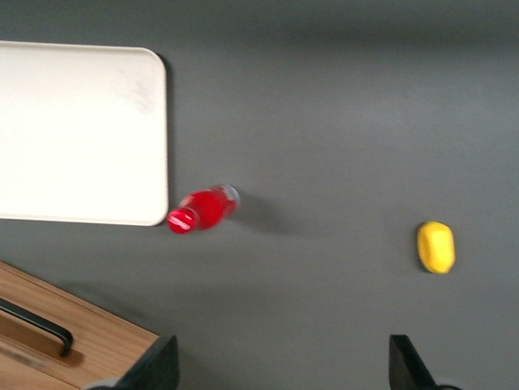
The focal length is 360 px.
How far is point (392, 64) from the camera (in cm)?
53.1
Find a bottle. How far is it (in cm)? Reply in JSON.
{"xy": [201, 209], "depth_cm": 42.4}
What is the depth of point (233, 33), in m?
0.53
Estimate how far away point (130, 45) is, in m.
0.53
